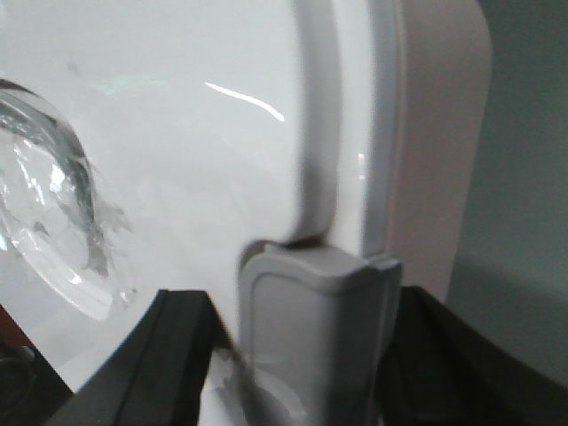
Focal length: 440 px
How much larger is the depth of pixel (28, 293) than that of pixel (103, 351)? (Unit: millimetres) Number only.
48
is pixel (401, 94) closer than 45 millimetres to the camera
no
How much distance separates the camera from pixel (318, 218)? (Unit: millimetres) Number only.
84
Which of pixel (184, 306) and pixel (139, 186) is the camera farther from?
pixel (139, 186)
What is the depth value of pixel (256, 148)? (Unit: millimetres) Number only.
84
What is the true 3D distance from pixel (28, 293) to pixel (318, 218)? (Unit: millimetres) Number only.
226
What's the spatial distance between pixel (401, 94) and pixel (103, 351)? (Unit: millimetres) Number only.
181
